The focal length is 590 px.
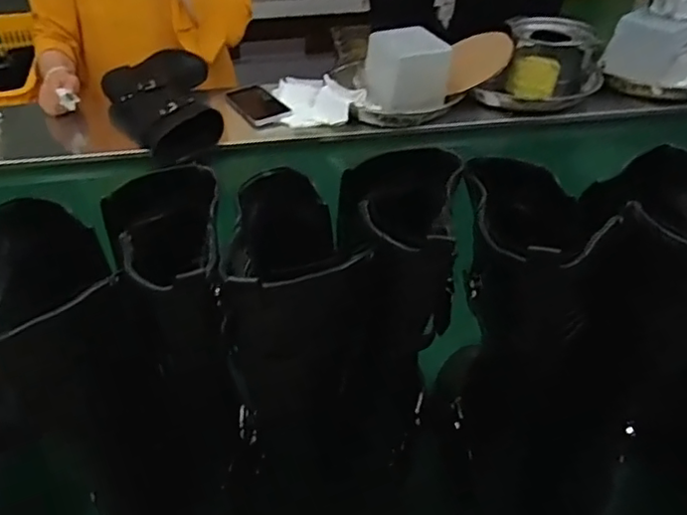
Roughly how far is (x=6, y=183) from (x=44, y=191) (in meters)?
0.053

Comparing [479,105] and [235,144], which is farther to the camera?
[479,105]

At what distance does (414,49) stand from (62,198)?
60.4cm

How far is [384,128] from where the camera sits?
106.3 centimetres

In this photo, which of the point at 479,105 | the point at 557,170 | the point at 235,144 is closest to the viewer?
the point at 235,144

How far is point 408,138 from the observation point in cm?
115.2

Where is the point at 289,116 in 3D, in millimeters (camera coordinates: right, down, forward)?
(-100, -244, 1065)

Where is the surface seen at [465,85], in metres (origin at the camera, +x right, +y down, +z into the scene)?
(0.197, -0.285, 1.077)

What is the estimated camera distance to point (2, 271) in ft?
1.137

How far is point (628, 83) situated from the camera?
1168mm

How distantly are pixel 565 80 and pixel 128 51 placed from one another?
2.778 ft

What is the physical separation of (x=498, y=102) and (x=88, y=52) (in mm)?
848

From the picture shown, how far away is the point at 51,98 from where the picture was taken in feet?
3.478

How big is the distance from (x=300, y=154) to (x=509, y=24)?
43.5 cm

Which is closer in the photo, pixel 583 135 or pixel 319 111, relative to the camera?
pixel 319 111

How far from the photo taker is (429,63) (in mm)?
1027

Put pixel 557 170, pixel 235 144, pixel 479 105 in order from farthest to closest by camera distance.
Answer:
pixel 557 170
pixel 479 105
pixel 235 144

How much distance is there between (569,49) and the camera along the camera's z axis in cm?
110.2

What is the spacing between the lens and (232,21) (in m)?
1.218

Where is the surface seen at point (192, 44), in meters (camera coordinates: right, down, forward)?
(-0.308, -0.424, 1.201)

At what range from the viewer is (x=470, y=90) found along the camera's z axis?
1.109 metres

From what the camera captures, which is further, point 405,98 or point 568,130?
point 568,130

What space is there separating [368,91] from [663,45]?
1.638ft
